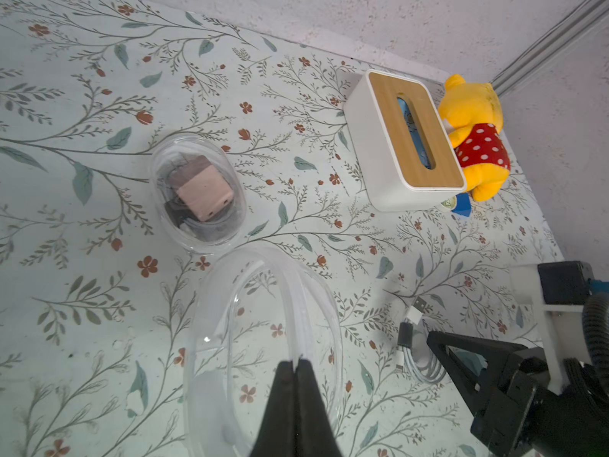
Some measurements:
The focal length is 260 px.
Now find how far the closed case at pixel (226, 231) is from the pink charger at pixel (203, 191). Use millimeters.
Somewhere around 42 mm.
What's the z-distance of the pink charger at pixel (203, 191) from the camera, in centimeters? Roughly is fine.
Roughly 24 cm.
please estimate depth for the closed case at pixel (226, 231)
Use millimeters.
It's roughly 254 mm from the lens.
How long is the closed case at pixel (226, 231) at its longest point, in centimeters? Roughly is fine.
I'd say 13 cm.
